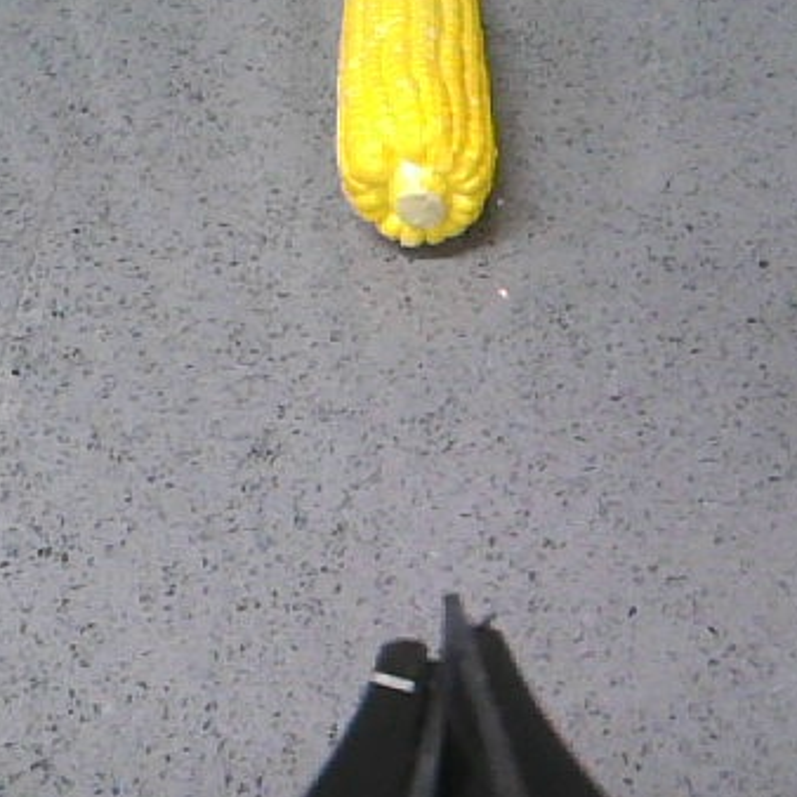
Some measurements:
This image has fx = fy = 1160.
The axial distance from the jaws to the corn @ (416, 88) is 268 mm.
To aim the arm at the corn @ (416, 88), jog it 8 mm to the left and 38 mm up.
